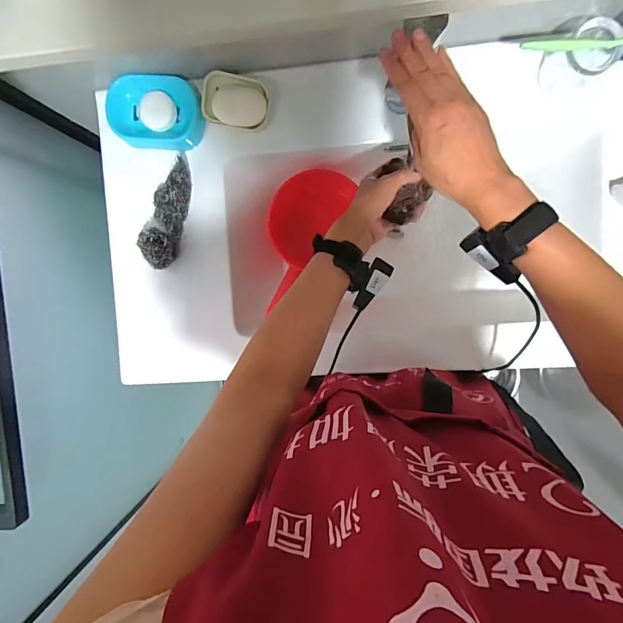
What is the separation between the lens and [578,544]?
7.95 inches

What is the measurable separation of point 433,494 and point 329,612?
0.113m

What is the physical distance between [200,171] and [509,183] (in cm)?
47.6

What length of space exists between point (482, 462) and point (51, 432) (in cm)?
62.4

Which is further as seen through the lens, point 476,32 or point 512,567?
point 476,32

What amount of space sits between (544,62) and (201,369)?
75.5 centimetres

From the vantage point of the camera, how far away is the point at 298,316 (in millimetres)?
423

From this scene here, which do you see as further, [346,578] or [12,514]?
[12,514]

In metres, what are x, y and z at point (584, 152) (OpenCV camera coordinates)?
(0.419, -0.244, 0.588)

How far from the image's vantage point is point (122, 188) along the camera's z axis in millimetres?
662

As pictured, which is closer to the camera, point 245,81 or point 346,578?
point 346,578

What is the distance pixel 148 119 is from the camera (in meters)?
0.609

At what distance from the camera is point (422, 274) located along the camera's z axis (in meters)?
0.719

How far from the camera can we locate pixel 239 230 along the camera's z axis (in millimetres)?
644

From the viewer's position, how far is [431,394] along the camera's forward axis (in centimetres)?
45.4

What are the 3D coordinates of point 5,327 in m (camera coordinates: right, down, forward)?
(-0.430, 0.023, 0.540)

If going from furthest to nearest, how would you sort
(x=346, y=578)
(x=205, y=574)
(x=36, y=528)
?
(x=36, y=528)
(x=205, y=574)
(x=346, y=578)

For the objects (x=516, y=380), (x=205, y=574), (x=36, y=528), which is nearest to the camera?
(x=205, y=574)

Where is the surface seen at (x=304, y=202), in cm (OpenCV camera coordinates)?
(-1.2, -18.8, 66.3)

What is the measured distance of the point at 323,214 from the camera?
0.670 metres

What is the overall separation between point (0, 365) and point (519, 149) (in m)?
0.841

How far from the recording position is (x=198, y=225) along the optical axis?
0.667m

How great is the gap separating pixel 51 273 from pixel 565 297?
2.267ft
